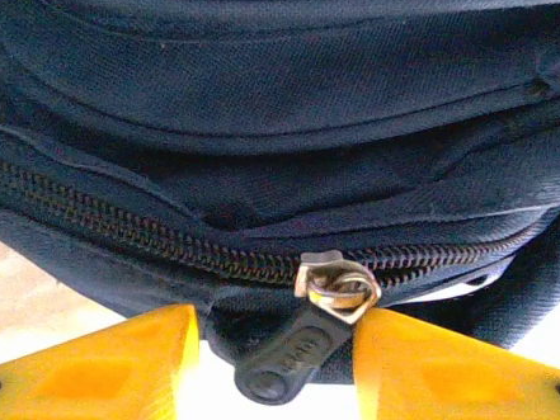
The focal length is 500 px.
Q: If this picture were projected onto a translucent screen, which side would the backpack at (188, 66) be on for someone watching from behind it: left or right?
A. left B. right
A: B. right
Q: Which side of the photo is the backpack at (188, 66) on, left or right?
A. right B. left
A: B. left
